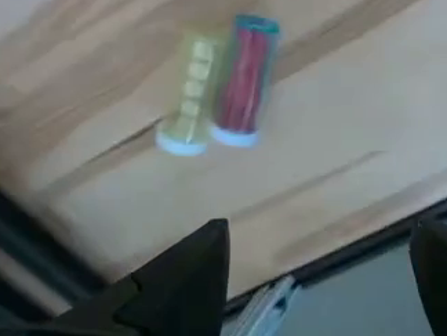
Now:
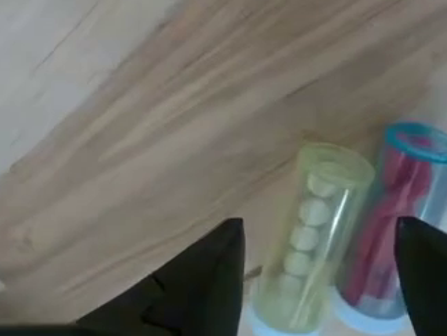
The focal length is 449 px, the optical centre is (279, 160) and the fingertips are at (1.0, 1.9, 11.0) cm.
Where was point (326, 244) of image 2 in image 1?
[205, 91]
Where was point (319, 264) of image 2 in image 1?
[202, 104]
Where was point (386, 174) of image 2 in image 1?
[239, 43]
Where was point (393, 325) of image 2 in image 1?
[249, 139]
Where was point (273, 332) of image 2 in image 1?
[178, 145]
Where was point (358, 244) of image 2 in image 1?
[225, 90]
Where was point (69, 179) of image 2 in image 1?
[44, 45]
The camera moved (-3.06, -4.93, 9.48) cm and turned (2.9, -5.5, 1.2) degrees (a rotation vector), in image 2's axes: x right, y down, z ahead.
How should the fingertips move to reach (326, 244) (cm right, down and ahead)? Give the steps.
Same point in image 1: (205, 91)
Lens distortion: small
Without the rotation = (205, 91) rotated by (-2.9, 5.5, -1.2) degrees = (248, 116)
Parallax in y = 116 - 244 = -128 px
Pixels from centre = 116 - 160 = -44 px
Depth = (focal length * move down - pixels from centre * move ahead) / parallax = (449 * (-4.93) - (-44) * 9.48) / (-128) = (-2213.57 - (-417.12)) / (-128) = -1796.45 / (-128) = 14.0 cm
Right of the camera = (x - centre x) * depth / focal length = (326 - 279) * 14.0 / 449 = 1.5 cm
Down from the camera = (y - centre y) * depth / focal length = (244 - 160) * 14.0 / 449 = 2.6 cm
Offset = (right, down, depth) - fingertips = (1.5, 2.6, 14.0) - (1.0, 1.9, 11.0) = (0.5, 0.7, 3.0) cm
Between the fingers? no
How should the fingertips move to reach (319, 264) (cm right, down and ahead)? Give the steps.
Same point in image 1: (202, 104)
Lens distortion: small
Without the rotation = (202, 104) rotated by (-2.9, 5.5, -1.2) degrees = (245, 129)
Parallax in y = 129 - 264 = -135 px
Pixels from centre = 129 - 160 = -31 px
Depth = (focal length * move down - pixels from centre * move ahead) / parallax = (449 * (-4.93) - (-31) * 9.48) / (-135) = (-2213.57 - (-293.88)) / (-135) = -1919.69 / (-135) = 14.2 cm
Right of the camera = (x - centre x) * depth / focal length = (319 - 279) * 14.2 / 449 = 1.3 cm
Down from the camera = (y - centre y) * depth / focal length = (264 - 160) * 14.2 / 449 = 3.3 cm
Offset = (right, down, depth) - fingertips = (1.3, 3.3, 14.2) - (1.0, 1.9, 11.0) = (0.3, 1.4, 3.2) cm
Between the fingers? no
